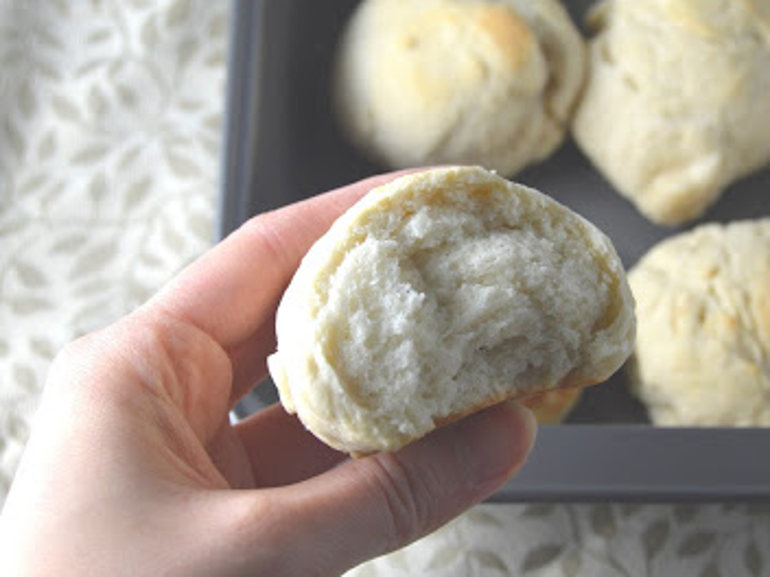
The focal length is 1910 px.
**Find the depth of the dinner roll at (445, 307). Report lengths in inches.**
13.7

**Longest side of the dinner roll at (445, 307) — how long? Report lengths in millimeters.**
65

